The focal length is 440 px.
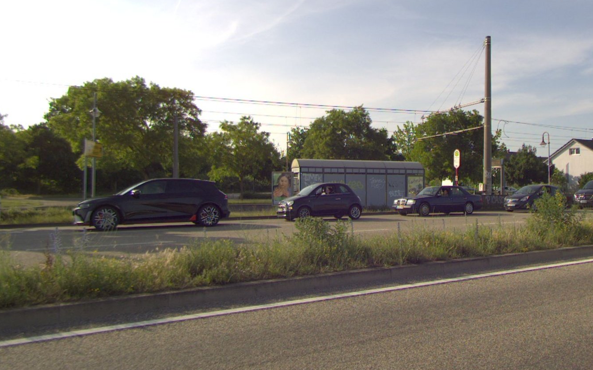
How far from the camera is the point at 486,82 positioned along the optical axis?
92.6 feet

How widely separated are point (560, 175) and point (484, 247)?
7818cm

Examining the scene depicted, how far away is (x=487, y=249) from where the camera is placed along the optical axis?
7318 millimetres

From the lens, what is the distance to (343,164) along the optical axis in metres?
25.5

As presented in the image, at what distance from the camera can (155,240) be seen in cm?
994

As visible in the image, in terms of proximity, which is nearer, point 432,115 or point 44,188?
point 432,115

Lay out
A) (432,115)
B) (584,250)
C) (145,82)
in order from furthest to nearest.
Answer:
(432,115) → (145,82) → (584,250)

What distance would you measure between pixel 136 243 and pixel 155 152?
26280 millimetres

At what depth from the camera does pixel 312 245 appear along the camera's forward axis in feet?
21.1

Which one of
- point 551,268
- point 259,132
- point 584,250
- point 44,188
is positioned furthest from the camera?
point 44,188

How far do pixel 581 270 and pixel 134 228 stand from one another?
11.3 metres

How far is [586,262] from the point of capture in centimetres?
691

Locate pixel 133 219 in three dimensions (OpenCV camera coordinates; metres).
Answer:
(-4.95, 1.01, 14.08)

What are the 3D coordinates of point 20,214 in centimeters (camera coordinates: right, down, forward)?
(-940, 97, 1626)

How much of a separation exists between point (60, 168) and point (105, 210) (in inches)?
1952

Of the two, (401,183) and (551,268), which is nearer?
(551,268)

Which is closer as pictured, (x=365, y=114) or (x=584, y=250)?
(x=584, y=250)

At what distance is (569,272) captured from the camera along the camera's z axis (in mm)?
6308

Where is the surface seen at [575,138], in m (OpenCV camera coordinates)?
(48.18, -7.71, 70.14)

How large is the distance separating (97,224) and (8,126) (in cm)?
3260

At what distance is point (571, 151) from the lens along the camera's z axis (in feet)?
234

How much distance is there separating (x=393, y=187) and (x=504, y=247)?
63.2ft

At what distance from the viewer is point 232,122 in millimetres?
42310
